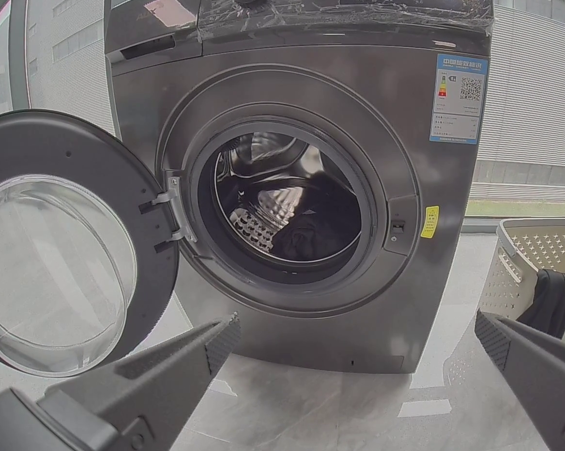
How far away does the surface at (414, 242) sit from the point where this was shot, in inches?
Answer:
Approx. 13.8in.
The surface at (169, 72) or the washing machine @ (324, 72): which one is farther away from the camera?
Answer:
The surface at (169, 72).
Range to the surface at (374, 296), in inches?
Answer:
Approx. 17.0in.
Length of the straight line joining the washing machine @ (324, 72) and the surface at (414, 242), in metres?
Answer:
Approx. 0.279m.
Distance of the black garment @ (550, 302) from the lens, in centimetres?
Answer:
Approx. 29.0cm.
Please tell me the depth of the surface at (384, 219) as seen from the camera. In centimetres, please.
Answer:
Approx. 35.3cm.
